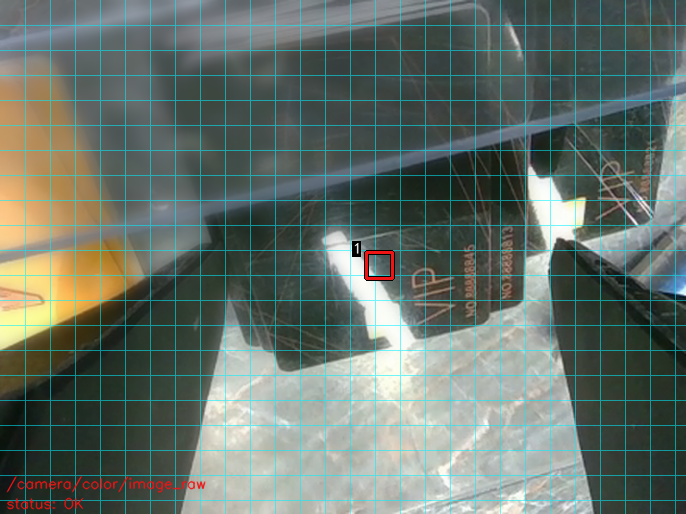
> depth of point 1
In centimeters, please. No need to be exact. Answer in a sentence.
It's 15 centimetres away.
